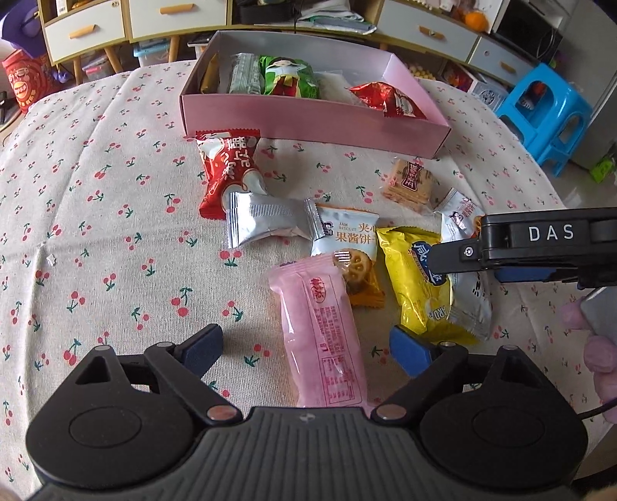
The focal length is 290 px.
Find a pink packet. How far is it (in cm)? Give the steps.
Location: (319, 331)
Edge pixels: (284, 346), (356, 330)
Apparent span = √((356 - 284)² + (346 - 330)²) = 74 px
Real span ≈ 3.6 cm
Depth = focal length × real span / apparent span = 290 × 3.6 / 74 = 14.1 cm
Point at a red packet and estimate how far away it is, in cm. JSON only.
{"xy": [228, 173], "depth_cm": 18.1}
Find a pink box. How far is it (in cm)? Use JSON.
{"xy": [308, 119], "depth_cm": 22.3}
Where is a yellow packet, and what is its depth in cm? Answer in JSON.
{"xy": [417, 285], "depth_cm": 16.6}
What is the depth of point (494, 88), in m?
0.973
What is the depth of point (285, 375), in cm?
14.8
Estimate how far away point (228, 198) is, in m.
0.184
